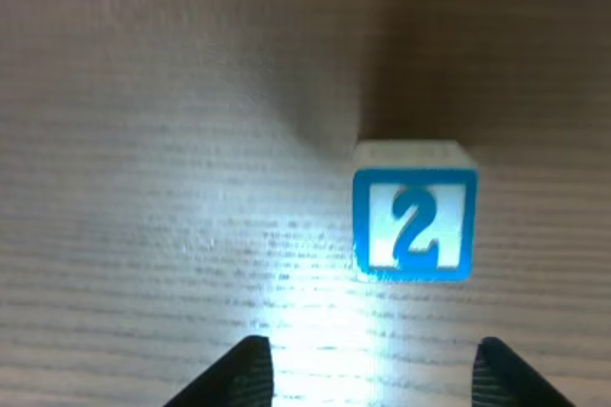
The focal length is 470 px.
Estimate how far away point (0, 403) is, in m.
0.17
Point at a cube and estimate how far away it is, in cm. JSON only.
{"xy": [416, 176], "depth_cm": 10.8}
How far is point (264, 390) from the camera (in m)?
0.10
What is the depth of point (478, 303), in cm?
15.3
